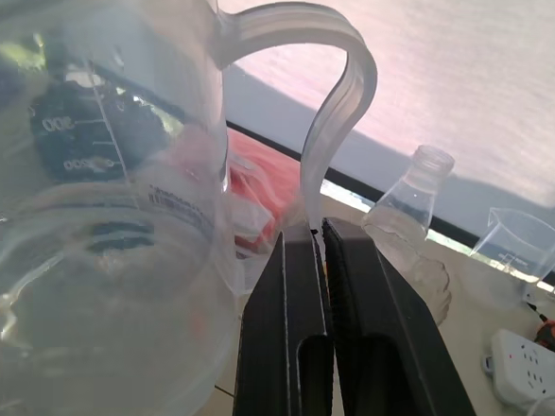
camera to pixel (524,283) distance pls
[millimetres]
About 488 mm.
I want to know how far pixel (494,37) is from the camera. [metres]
About 0.556 m.
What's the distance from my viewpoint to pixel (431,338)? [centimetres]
About 6.1 cm.
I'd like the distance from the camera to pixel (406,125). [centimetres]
About 69.0 cm.
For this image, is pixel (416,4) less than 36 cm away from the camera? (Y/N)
N.
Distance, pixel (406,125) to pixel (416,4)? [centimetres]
About 20.0 cm.
